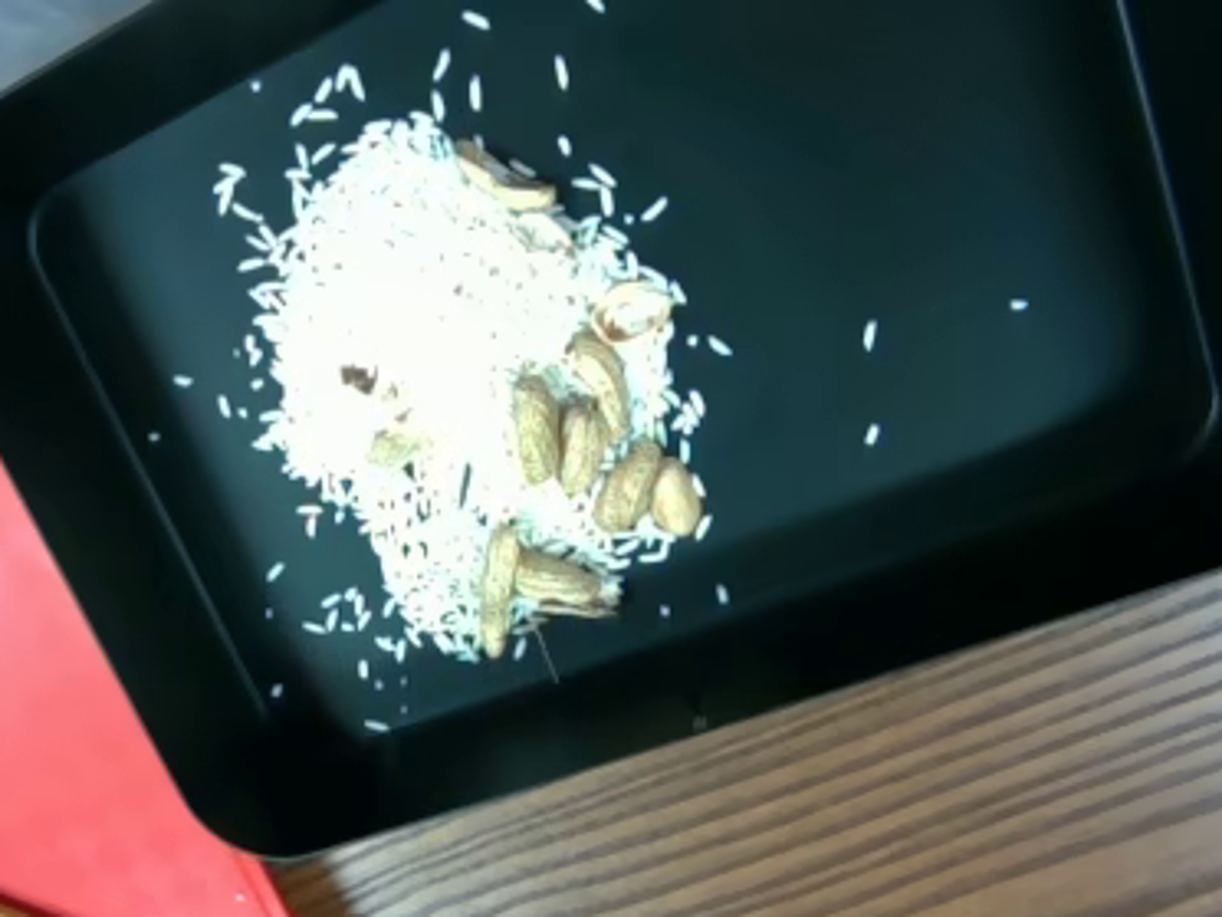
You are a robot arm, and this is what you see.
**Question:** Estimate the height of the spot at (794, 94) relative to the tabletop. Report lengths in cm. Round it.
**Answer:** It's 0 centimeters up.

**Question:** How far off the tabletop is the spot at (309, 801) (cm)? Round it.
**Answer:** Its height is 2 centimeters.

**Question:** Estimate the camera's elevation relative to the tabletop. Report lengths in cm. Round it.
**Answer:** It's 27 centimeters up.

